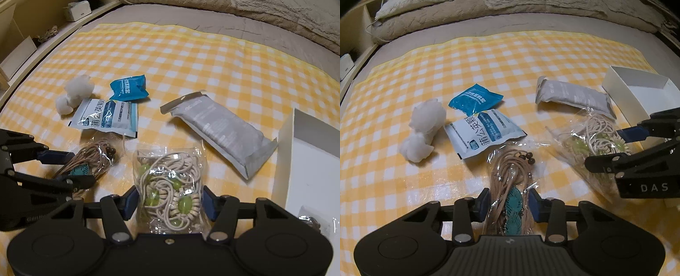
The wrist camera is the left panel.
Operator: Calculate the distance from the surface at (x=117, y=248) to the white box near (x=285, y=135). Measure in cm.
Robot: ~20.7cm
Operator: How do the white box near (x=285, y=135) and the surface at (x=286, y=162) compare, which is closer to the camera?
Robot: The surface at (x=286, y=162)
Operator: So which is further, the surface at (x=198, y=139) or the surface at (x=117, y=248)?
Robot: The surface at (x=198, y=139)
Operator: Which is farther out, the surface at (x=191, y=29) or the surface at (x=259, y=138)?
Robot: The surface at (x=191, y=29)
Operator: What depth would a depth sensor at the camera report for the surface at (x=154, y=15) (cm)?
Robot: ~47.7cm
